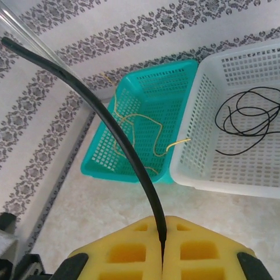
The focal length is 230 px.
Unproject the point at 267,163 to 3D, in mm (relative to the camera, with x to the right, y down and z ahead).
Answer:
(259, 47, 445)

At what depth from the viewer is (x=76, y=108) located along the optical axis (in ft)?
3.054

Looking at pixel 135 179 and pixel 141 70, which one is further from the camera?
pixel 141 70

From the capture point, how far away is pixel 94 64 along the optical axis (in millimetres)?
811

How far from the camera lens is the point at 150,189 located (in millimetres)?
75

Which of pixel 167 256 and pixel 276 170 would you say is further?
pixel 276 170

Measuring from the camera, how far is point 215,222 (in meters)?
0.448

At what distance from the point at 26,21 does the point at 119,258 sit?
33.30 inches

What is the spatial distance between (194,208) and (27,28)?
2.421ft

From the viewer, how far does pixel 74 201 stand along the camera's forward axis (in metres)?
0.711

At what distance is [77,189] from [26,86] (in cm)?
37.6

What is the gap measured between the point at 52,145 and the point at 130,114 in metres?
0.323

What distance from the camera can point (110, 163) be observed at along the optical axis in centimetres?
66.0

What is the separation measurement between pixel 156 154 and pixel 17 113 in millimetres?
467

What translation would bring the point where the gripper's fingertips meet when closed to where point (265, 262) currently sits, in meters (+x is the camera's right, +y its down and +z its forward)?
(0.204, 0.173, 0.276)

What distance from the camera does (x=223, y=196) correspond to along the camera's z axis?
467mm

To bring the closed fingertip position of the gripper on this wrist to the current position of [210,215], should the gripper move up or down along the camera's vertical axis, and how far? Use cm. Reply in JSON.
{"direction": "down", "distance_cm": 12.0}

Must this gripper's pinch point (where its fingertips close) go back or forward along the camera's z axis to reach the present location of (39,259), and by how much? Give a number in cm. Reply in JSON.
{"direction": "forward", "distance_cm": 9.5}

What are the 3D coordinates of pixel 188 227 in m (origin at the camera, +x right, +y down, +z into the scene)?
(0.017, 0.030, 0.078)

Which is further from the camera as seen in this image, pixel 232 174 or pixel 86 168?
pixel 86 168

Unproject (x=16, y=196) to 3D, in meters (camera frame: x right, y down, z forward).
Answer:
(-0.387, 0.179, 0.744)

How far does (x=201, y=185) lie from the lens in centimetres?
39.2

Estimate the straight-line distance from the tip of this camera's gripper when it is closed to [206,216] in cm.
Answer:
41.3

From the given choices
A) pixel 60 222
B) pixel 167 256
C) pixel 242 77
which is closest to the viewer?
pixel 167 256

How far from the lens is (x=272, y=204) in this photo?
1.335 feet

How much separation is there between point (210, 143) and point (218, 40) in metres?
0.269

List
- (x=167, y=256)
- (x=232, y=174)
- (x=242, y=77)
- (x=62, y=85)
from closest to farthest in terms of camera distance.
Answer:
(x=167, y=256) < (x=232, y=174) < (x=242, y=77) < (x=62, y=85)
